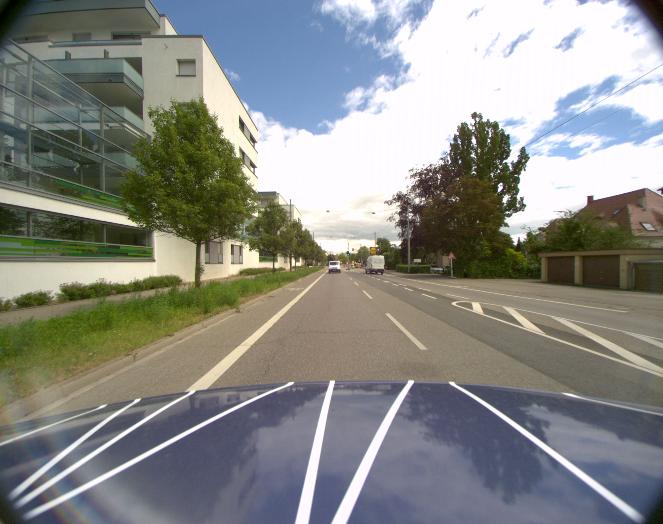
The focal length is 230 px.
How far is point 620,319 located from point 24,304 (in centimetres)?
2033

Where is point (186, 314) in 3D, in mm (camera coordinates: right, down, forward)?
(-4626, 1575, 7350)

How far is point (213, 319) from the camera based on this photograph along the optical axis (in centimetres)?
686

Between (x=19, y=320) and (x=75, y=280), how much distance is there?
4.70 m

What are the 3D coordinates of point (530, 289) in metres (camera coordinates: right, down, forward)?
(14.30, 1.81, 16.86)

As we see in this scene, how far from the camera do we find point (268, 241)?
18375 mm

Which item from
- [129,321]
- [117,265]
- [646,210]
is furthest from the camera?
[646,210]

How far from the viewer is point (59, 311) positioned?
8.42m

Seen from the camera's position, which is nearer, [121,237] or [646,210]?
[121,237]

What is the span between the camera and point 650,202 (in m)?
31.5

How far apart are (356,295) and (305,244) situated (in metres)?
19.3

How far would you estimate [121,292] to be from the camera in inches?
459

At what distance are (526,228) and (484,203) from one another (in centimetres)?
760

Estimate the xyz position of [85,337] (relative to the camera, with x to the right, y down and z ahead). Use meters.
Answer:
(-5.16, 1.52, 4.85)

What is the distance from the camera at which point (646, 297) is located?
13.5 m

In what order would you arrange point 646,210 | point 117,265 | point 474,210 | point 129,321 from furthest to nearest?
point 646,210, point 474,210, point 117,265, point 129,321

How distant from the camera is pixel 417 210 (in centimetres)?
4421

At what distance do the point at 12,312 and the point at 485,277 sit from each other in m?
30.6

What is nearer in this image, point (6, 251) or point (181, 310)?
point (181, 310)

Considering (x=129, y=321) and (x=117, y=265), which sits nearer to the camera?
(x=129, y=321)

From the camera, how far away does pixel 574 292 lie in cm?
1562

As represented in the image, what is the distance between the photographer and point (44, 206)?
9799 millimetres

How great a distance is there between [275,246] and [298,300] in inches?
362
